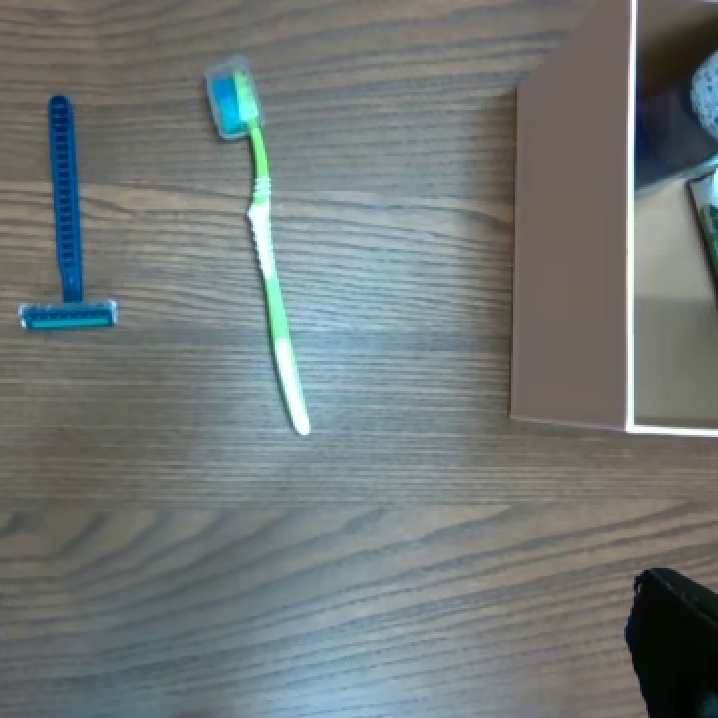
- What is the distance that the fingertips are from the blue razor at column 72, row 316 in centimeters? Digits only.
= 24.5
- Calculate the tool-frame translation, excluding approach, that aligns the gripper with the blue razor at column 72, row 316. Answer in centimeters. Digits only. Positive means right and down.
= (-11.5, 4.3)
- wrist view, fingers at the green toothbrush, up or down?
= up
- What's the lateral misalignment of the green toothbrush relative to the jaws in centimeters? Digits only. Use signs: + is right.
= -4.2
